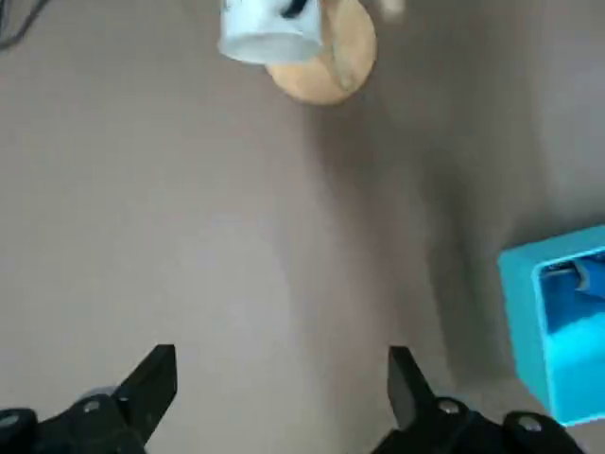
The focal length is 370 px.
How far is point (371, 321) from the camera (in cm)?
57.6
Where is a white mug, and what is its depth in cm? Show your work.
Location: (263, 32)
Endpoints: (221, 32), (320, 32)
Span in the image = 320 - 221 = 99 px
True span ~ 9.0 cm
Distance from the camera = focal length * true span / span in the image = 370 * 9.0 / 99 = 33.6 cm
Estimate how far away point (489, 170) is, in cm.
54.3
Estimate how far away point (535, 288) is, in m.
0.455
